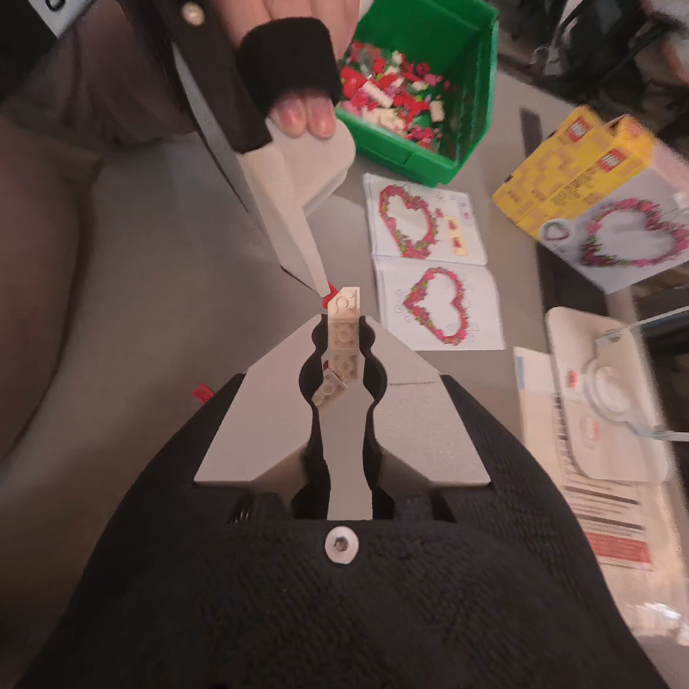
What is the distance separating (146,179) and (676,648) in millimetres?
758

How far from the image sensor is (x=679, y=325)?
1.387m

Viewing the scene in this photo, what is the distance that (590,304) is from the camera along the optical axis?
1.465 feet

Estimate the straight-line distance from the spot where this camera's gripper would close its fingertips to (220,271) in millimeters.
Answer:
205

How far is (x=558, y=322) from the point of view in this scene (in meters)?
0.408

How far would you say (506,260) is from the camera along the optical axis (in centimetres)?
42.5

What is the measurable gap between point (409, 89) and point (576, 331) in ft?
1.530

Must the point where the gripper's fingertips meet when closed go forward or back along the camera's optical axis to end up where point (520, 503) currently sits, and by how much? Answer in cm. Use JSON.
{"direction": "back", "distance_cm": 9.4}

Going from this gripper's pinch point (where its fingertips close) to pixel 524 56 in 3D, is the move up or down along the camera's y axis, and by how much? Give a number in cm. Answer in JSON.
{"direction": "up", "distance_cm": 239.4}

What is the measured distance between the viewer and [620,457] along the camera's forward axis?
36.4 cm

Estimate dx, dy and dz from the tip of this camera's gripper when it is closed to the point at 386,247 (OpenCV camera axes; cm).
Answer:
(5.3, -10.9, 21.2)

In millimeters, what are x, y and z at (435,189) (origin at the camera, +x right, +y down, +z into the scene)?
(135, -229, 427)

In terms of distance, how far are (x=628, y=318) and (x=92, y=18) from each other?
71.4 cm

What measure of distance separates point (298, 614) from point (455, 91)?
657mm

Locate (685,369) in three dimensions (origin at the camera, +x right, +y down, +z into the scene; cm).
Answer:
(206.4, 15.3, 175.0)

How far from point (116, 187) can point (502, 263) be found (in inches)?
19.01

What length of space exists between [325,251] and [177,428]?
0.783ft

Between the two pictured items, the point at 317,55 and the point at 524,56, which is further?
the point at 524,56

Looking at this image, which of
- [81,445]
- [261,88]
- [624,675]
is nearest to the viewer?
[624,675]

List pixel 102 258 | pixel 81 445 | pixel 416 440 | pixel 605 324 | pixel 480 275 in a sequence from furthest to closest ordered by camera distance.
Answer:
1. pixel 605 324
2. pixel 480 275
3. pixel 102 258
4. pixel 81 445
5. pixel 416 440

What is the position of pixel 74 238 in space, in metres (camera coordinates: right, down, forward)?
(-0.229, -0.090, 0.246)

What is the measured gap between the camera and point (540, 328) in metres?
0.401

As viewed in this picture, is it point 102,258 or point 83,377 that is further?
point 102,258

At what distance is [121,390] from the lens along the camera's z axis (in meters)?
0.244

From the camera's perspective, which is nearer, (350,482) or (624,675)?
(624,675)

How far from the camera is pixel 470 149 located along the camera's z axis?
35.8cm

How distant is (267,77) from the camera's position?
10.7cm
